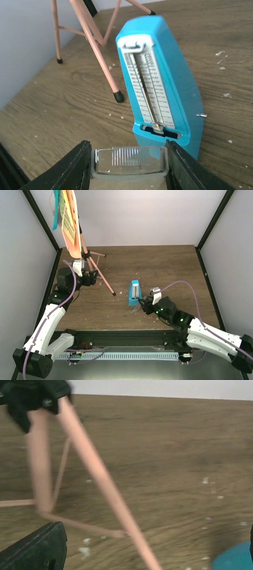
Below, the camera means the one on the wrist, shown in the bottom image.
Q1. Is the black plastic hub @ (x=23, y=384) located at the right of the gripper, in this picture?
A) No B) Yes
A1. A

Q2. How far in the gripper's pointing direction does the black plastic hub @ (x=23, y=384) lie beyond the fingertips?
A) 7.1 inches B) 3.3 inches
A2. B

